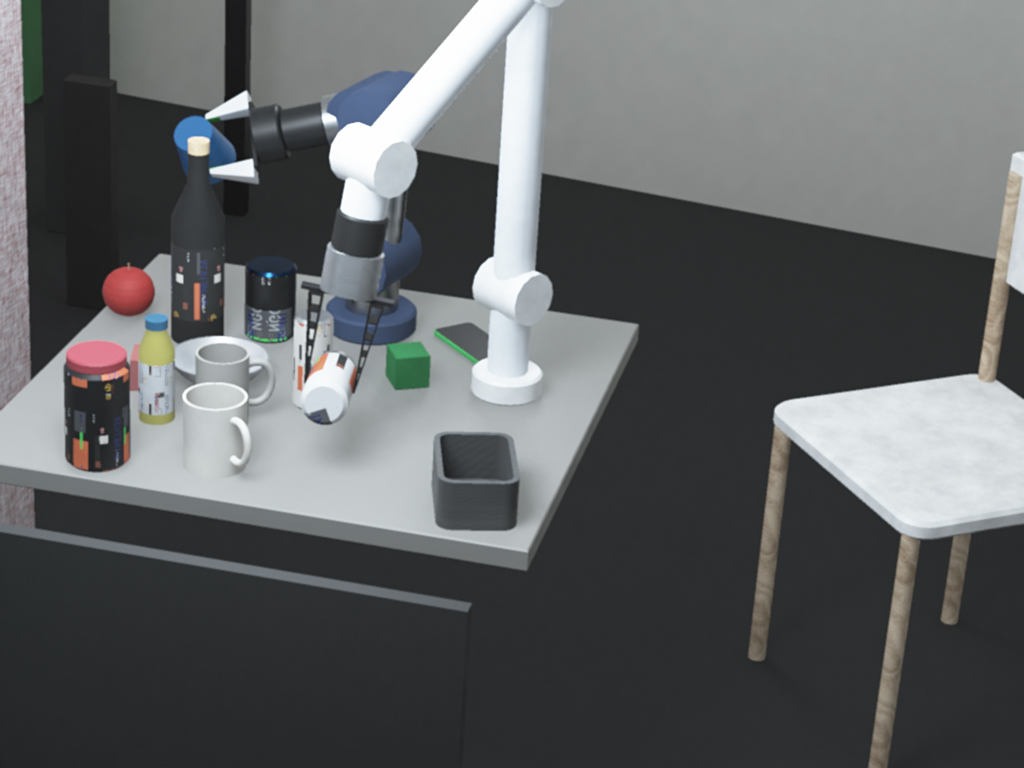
### What's the length of the vector from the jar at (329, 388) to the bin at (475, 481) in m? Tell me briefly.
approx 0.23 m

### The jar at (329, 388): more than 6 m from the lens or not? Answer yes or no.
No

### Next: the bin at (475, 481) or point (444, 131), which is closer to the camera? Answer in a sentence.
The bin at (475, 481) is closer to the camera.

### how far away is point (477, 449) from the camera in this shot
Use m. Tell me briefly.
Depth: 3.20 m.

### quick check: point (510, 224) or point (99, 709) closer to cam? Tell me briefly.
Point (99, 709).

### Figure out whether point (323, 312) or point (250, 750) is nearer the camera. Answer in a sentence.
The nearer one is point (250, 750).

### please estimate depth for point (485, 346)
Use m. Tell me briefly.
Around 3.59 m.

